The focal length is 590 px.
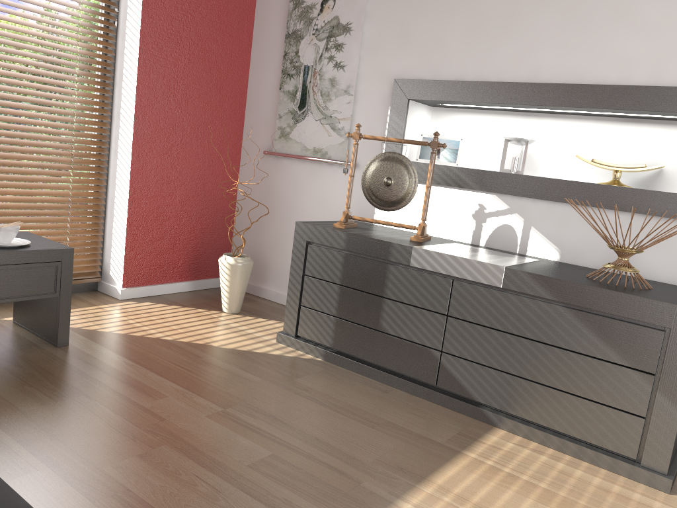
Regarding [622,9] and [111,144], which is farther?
[111,144]

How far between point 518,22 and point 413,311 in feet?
4.63

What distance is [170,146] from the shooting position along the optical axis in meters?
3.35

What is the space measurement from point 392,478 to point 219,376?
0.90m

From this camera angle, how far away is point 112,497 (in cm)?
151

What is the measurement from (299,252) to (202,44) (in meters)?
1.47

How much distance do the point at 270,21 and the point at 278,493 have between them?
113 inches

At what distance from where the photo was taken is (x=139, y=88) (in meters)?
3.13

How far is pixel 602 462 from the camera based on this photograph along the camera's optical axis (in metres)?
2.01

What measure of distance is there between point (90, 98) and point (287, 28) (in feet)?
3.92

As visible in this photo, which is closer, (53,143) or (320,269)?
(320,269)

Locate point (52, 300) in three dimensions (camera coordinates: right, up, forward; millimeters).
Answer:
(-1201, -196, 2462)

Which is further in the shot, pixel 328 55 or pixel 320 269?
pixel 328 55

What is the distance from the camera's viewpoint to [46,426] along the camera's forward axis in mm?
1809

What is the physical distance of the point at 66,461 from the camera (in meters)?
1.64

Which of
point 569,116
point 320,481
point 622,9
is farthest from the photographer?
point 569,116

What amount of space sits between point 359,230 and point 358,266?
24 cm

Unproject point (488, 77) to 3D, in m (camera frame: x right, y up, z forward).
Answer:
(0.71, 0.83, 2.78)

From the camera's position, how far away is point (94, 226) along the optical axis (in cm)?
327

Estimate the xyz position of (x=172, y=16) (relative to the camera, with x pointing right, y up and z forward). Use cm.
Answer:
(-91, 129, 320)

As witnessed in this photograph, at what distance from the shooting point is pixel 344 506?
1.60 metres

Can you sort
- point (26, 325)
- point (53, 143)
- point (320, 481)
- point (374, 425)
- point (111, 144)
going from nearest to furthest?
1. point (320, 481)
2. point (374, 425)
3. point (26, 325)
4. point (53, 143)
5. point (111, 144)

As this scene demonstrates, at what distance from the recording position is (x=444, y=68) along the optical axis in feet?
9.54
